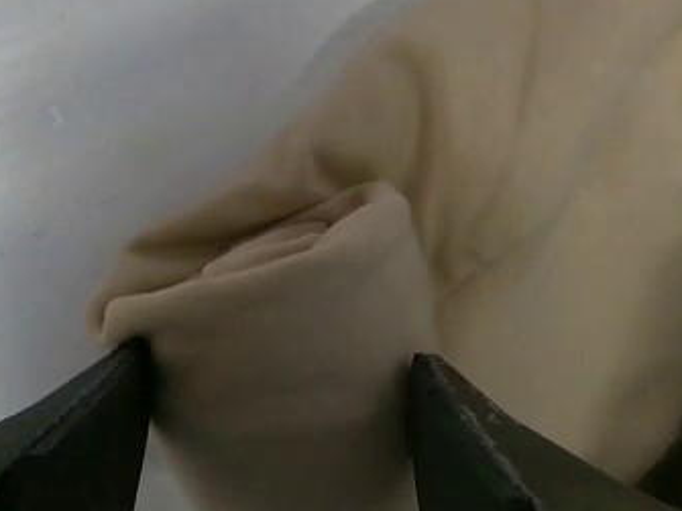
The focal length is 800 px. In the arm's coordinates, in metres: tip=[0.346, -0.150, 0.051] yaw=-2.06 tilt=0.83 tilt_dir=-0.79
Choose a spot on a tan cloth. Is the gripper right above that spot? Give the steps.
Tan cloth: at (501, 198)
Where the gripper would land: (278, 368)
Offset right in the image ≈ 0.061 m
Offset up in the image ≈ 0.032 m
Image right, in the arm's axes = (cos(yaw), sin(yaw)) = (cos(-2.06), sin(-2.06)) = (-0.470, -0.883)
Image up, in the arm's axes = (-sin(yaw), cos(yaw)) = (0.883, -0.470)
Move = offset right × image right + offset up × image up = 0.061 × (-0.470, -0.883) + 0.032 × (0.883, -0.470) = (0.000, -0.069) m
Target = tip + move = (0.346, -0.150) + (0.000, -0.069) = (0.346, -0.219) m
Distance to move = √(0.000² + (-0.069)²) = 0.069 m
Lined up (within 0.02 m)? 0.069 ≥ 0.02, so no
